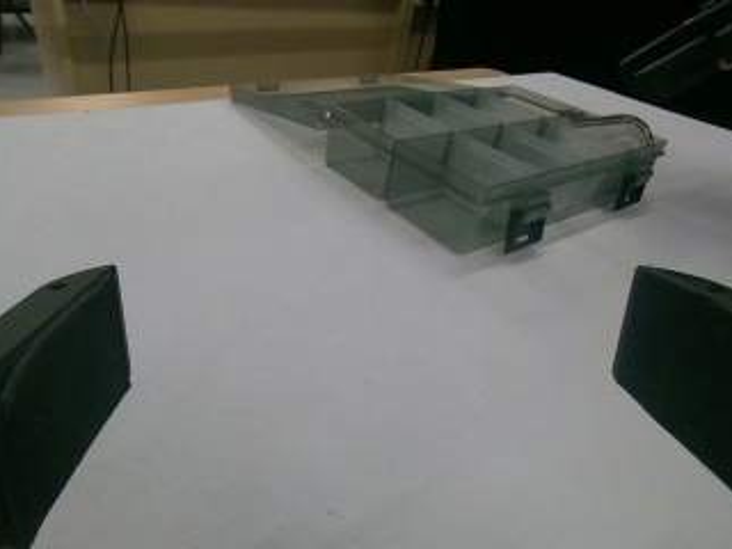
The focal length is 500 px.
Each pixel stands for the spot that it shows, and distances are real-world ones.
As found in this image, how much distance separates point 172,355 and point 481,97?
12.52 inches

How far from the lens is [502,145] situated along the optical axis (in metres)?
0.335

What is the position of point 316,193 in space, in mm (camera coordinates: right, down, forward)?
(-31, -50, 301)

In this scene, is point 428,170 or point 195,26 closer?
point 428,170

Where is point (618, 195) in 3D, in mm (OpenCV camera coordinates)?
(164, -52, 341)

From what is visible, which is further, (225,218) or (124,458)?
(225,218)

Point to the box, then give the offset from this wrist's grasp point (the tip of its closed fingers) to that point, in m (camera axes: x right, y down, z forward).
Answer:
(474, 161), offset (0.063, -0.072, 0.182)

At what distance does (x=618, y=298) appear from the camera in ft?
0.847

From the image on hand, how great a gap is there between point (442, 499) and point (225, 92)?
458 mm

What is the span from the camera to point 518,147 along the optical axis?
0.328 metres

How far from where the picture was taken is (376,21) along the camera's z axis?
172.6 centimetres

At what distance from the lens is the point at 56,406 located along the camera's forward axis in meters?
0.064

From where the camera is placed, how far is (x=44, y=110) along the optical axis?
0.384m

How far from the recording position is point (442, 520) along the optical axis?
0.477 feet

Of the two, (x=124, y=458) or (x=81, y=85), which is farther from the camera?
(x=81, y=85)

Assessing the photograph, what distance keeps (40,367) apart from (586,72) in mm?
1318

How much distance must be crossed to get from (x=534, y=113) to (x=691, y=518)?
0.285 metres

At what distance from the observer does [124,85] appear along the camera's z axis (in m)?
1.368
